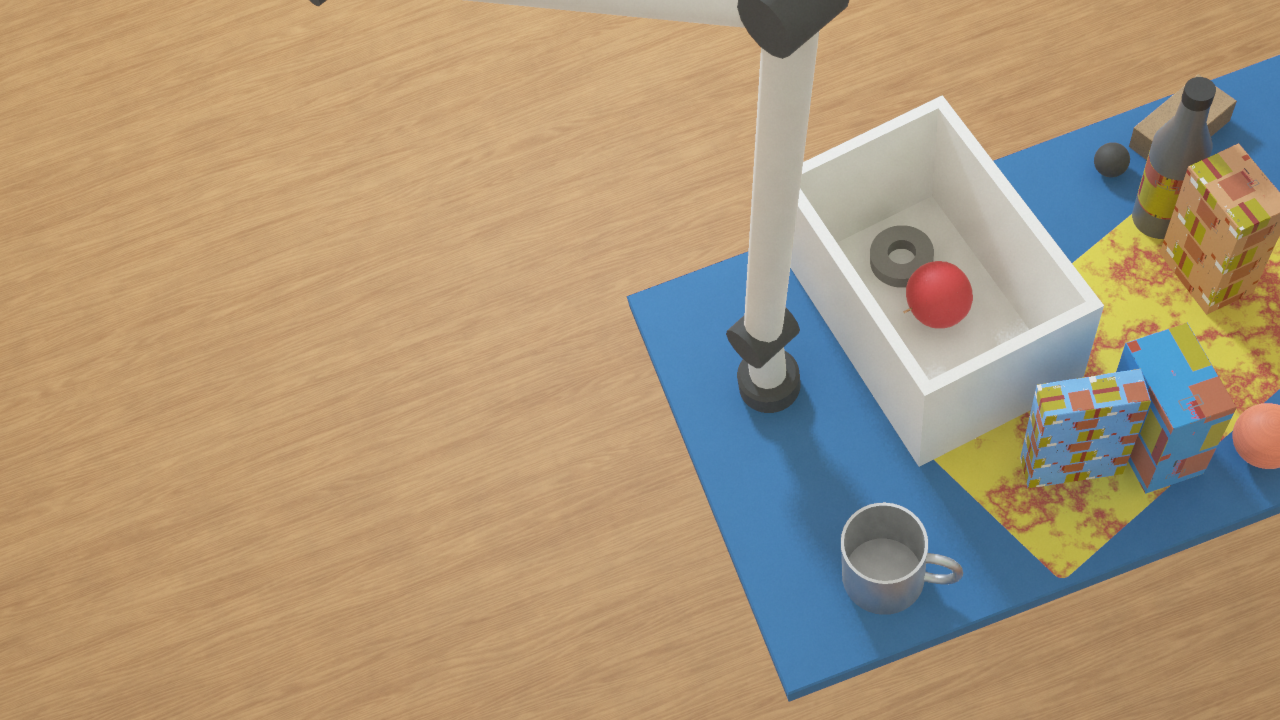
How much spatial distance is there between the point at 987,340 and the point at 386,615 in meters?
1.257

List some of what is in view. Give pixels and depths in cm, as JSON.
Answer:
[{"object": "box", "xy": [1176, 407], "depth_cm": 139.0}]

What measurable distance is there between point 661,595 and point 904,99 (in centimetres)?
108.2

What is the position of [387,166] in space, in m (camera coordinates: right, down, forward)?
(-0.500, -0.383, 2.915)

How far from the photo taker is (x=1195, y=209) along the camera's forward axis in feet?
4.997

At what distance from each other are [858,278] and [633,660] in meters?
1.082

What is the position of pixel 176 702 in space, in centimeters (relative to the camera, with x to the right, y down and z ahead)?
(-77.1, 57.0, 244.9)

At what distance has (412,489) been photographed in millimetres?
2575

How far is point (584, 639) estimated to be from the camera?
240.5 cm

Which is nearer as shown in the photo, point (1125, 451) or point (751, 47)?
point (1125, 451)

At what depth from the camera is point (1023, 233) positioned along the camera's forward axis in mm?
1510

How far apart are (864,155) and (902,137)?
0.047m

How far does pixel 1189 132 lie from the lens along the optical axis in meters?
1.503

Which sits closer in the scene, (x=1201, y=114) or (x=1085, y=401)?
(x=1085, y=401)

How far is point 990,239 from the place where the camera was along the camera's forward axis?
1.605 m

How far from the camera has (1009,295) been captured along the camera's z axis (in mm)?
1629

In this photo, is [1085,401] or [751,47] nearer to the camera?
[1085,401]

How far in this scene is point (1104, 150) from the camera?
5.496 ft
